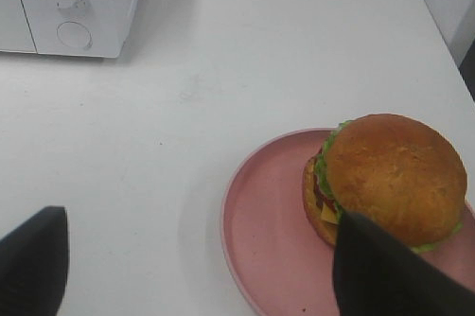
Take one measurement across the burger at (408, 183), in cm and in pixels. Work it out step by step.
Real size: about 12.6 cm
Endpoints: (304, 174), (467, 189)
Apparent size = sqrt((467 - 304)^2 + (189 - 174)^2) = 164 px
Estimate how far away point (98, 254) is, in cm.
38.4
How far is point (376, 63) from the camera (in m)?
0.551
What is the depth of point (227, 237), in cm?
37.4
